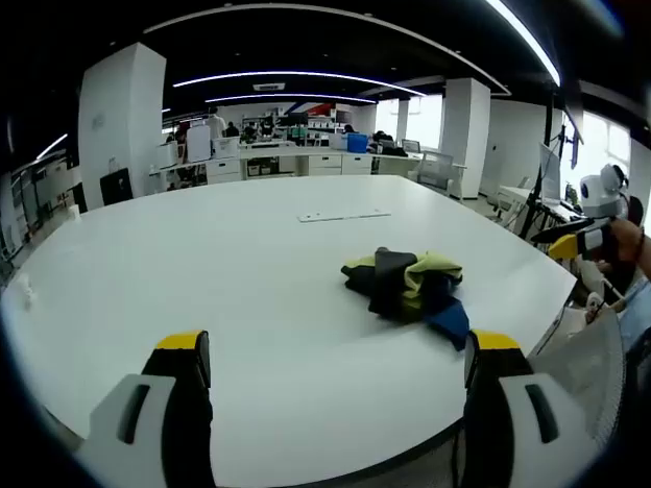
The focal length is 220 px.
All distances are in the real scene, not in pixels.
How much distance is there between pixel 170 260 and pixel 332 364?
1.477 feet

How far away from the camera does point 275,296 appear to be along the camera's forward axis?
1.181ft

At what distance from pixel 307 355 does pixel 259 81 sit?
6.12 metres

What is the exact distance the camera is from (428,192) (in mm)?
991

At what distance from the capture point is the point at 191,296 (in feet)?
1.12

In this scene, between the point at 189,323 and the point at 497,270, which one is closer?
the point at 189,323

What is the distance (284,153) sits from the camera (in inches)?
92.81

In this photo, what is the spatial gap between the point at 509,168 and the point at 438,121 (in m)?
1.97

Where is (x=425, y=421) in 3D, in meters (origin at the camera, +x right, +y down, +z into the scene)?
(0.107, 0.197, 0.164)

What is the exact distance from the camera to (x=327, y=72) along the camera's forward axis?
12.826 feet

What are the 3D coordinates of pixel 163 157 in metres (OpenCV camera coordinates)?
(-1.811, -0.944, 1.816)

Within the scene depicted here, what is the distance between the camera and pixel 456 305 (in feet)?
0.95

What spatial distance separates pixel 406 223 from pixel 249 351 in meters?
0.55

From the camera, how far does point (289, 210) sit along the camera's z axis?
2.333ft

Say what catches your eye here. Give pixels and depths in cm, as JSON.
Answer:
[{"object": "large white round table", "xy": [198, 267], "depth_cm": 42.6}, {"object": "crumpled garment", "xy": [406, 284], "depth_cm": 29.4}, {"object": "thin flat white strip", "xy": [343, 216], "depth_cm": 66.7}]

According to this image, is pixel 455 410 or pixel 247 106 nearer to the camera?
pixel 455 410

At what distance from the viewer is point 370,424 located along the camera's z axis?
17.1 cm

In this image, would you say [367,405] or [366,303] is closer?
[367,405]
